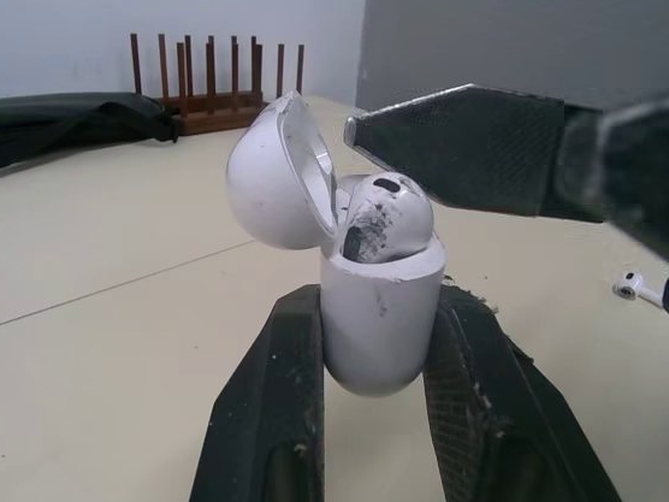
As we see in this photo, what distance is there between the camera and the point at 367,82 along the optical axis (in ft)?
3.044

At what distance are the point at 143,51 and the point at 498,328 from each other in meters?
0.678

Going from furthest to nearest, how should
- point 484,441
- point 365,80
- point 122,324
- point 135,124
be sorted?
point 365,80, point 135,124, point 122,324, point 484,441

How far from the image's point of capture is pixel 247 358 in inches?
2.74

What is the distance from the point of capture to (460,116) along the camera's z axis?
0.087 m

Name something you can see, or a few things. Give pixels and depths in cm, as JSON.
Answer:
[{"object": "white earbud case", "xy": [382, 322], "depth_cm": 7.3}]

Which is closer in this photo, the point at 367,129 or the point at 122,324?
the point at 367,129

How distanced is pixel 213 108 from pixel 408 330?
1.957 ft

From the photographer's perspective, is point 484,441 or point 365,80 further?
point 365,80

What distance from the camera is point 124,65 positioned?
615mm

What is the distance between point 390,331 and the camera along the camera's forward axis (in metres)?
0.074

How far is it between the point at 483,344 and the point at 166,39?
69.2 cm

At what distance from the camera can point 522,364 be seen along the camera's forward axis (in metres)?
0.067

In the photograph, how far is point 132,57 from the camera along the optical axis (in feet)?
1.959

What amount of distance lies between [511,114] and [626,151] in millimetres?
20

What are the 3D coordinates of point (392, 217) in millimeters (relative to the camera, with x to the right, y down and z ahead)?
(9, -5, 71)

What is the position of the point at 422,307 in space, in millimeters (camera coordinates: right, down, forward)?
(14, 9, 74)

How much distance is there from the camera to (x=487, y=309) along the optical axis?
0.077 m
